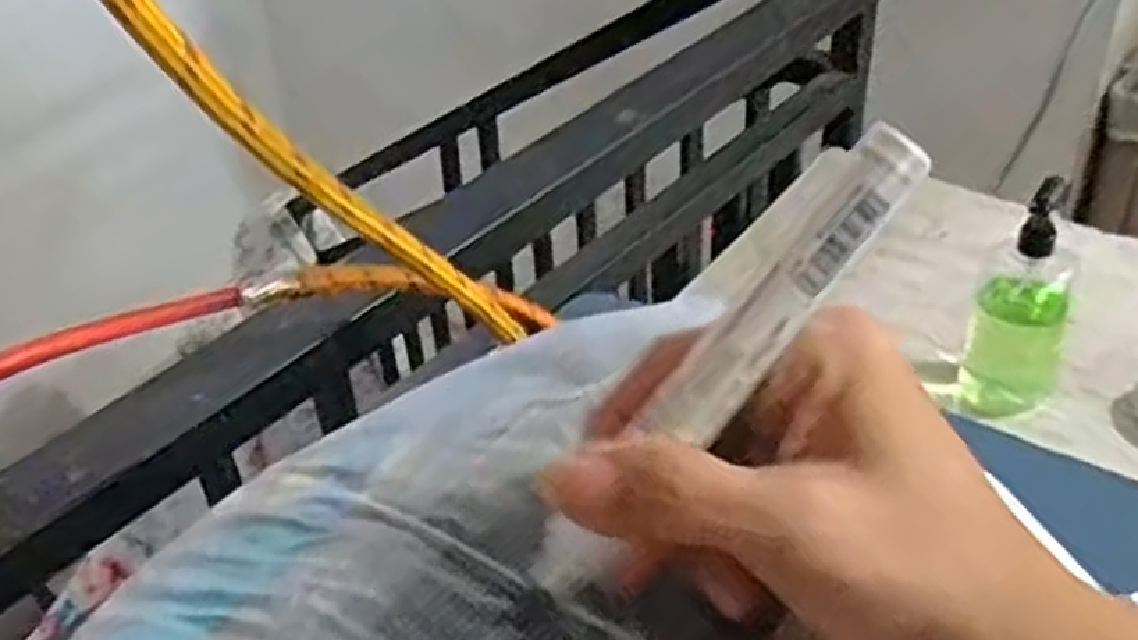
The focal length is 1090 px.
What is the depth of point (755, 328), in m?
0.232
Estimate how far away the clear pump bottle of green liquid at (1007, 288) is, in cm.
87.3
